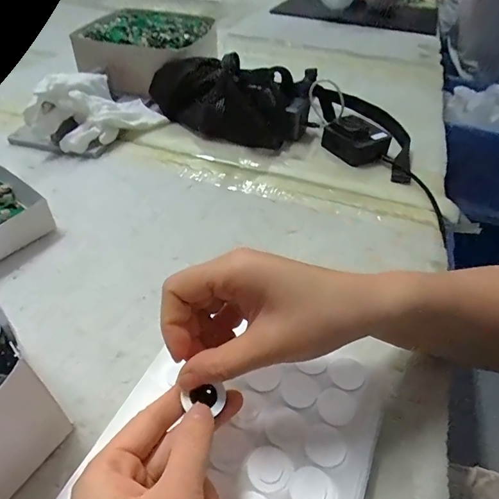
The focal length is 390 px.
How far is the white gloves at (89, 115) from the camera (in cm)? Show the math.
Edge pixels: (24, 119), (167, 119)
Physical size: about 21.2 cm
Apparent size = 167 - 24 = 143 px
Distance from the camera = focal length * physical size / apparent size = 390 * 21.2 / 143 = 57.8 cm
